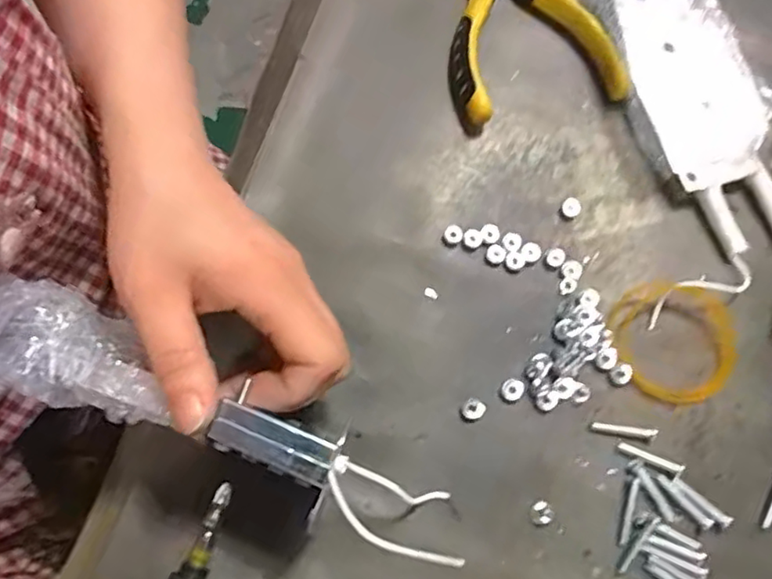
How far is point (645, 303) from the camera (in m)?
0.274
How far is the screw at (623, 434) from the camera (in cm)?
27.0
